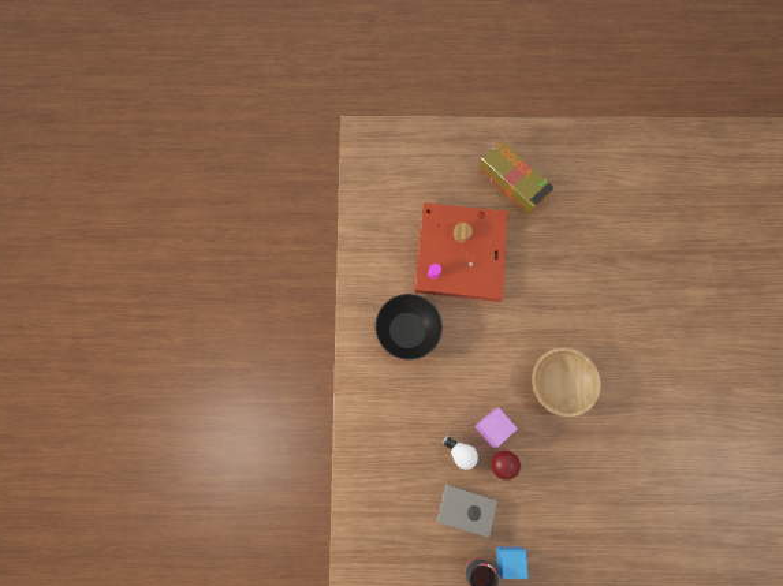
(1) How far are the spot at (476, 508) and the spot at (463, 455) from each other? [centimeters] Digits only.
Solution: 7.8
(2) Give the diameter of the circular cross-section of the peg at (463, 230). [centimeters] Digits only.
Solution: 2.7
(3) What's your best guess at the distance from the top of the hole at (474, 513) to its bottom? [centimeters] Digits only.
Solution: 1.2
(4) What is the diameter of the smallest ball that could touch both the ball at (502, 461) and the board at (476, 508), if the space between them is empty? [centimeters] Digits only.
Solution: 2.8
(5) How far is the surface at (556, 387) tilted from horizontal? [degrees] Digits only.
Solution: 1
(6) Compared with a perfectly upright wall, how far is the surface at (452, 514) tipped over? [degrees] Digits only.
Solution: 90
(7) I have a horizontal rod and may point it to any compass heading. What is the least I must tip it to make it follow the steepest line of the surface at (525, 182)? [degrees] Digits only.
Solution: 0
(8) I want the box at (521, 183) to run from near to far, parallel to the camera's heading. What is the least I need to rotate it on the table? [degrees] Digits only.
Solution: 48
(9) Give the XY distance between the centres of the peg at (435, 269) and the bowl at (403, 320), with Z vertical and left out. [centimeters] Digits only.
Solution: 9.3
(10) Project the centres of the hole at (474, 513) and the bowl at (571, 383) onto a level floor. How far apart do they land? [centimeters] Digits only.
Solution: 22.2
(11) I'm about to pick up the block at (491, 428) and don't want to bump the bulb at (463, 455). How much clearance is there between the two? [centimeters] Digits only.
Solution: 2.3
